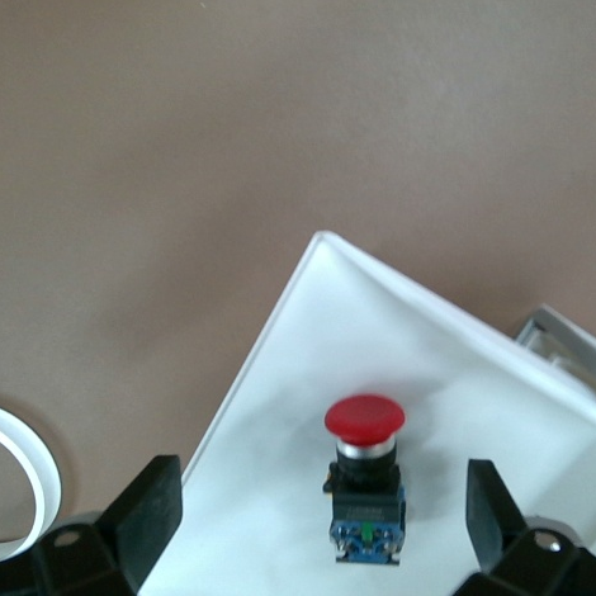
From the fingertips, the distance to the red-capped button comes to 7.5 cm.
